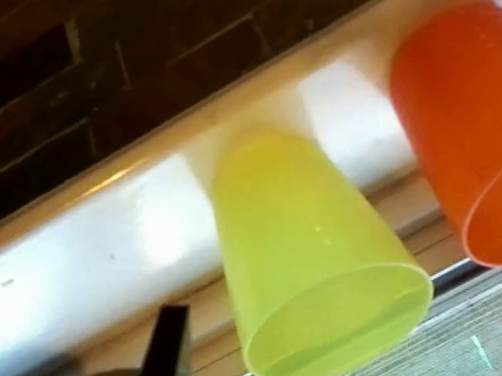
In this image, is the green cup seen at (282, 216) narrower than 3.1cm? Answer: nope
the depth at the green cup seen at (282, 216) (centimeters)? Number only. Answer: 25.1
